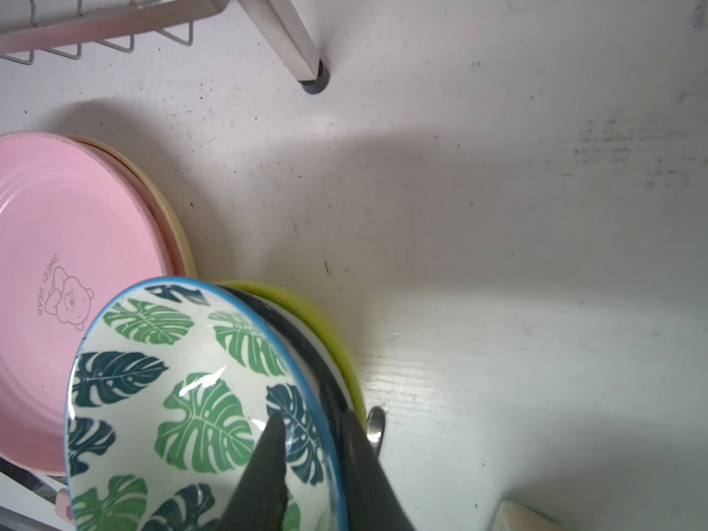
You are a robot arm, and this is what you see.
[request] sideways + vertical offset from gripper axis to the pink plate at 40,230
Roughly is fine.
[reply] Move 7 inches to the left and 0 inches up to align with the pink plate at 40,230.
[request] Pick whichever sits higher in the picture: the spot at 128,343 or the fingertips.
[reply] The spot at 128,343 is higher in the picture.
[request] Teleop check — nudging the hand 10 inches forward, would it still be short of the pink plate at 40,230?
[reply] Nope
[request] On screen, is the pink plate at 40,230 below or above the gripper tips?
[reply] The pink plate at 40,230 appears above the gripper tips in the image.
